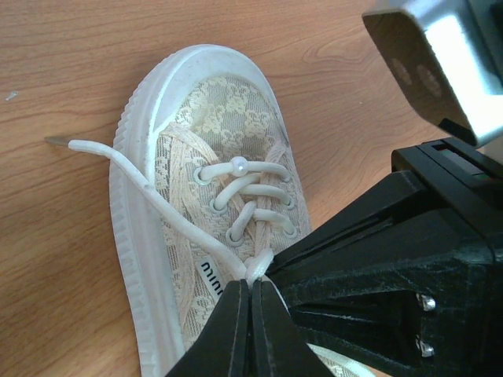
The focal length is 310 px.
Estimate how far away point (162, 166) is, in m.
0.13
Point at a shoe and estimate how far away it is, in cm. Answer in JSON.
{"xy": [207, 196], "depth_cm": 13.7}
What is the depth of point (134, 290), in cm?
13.9
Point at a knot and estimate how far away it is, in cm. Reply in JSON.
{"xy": [257, 265], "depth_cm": 10.0}
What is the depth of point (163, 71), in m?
0.15
